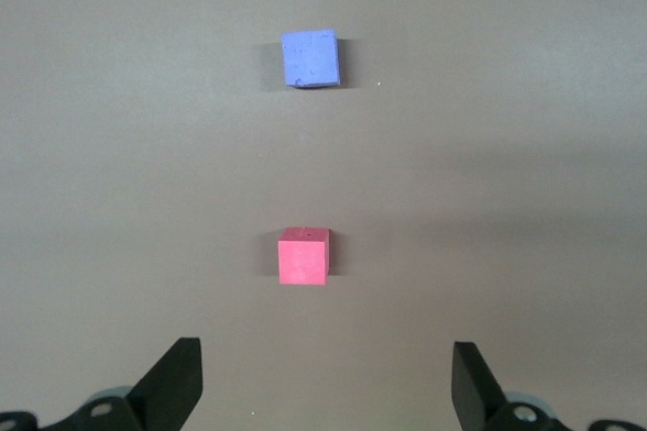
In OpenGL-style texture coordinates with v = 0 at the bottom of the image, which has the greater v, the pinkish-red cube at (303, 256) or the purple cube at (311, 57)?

the purple cube

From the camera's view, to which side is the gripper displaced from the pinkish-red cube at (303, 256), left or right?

right

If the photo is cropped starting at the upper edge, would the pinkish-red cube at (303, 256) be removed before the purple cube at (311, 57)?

no

